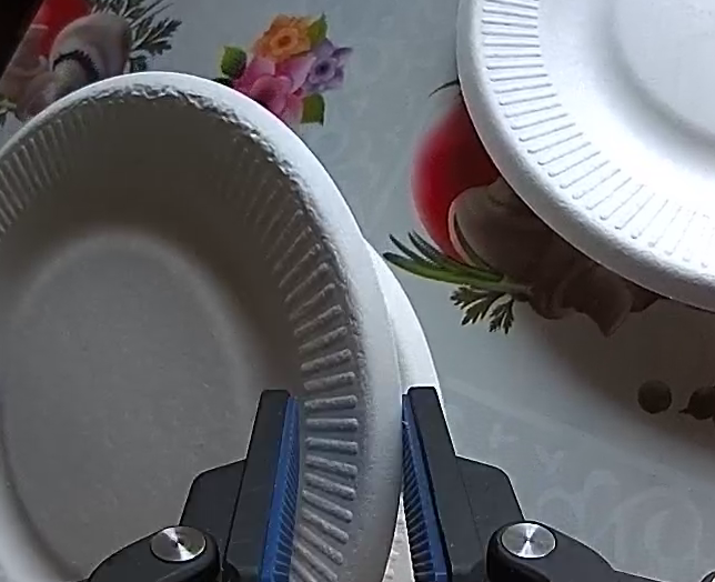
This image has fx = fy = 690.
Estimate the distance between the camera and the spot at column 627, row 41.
169 mm
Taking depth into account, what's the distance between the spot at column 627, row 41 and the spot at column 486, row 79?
43 mm
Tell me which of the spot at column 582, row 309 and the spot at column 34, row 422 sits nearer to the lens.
the spot at column 582, row 309
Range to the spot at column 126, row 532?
158 mm
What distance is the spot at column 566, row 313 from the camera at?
156 mm
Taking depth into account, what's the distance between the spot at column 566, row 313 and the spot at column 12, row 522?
167 mm
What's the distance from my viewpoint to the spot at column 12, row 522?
179 mm
